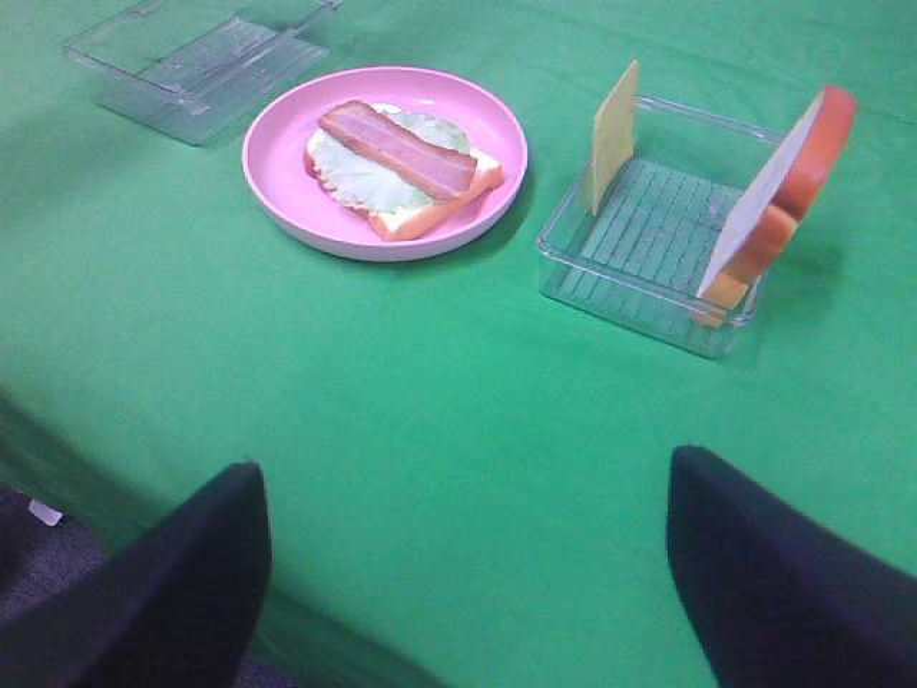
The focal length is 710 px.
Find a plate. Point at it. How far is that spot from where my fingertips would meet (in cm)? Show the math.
Where the fingertips would meet: at (459, 503), depth ≈ 12.0 cm
Plate: at (291, 197), depth ≈ 51.5 cm
Forward = object depth − fingertip depth = 51.5 − 12.0 = 39.5 cm
Right of the fingertips ≈ -12.0 cm
Down from the fingertips ≈ -11.8 cm
Straight-line distance = √(forward² + right² + down²) = √(39.5² + (-12.0)² + (-11.8)²) = 42.9 cm
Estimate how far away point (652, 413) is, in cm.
41.3
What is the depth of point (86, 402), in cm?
41.2
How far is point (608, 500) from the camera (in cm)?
37.6
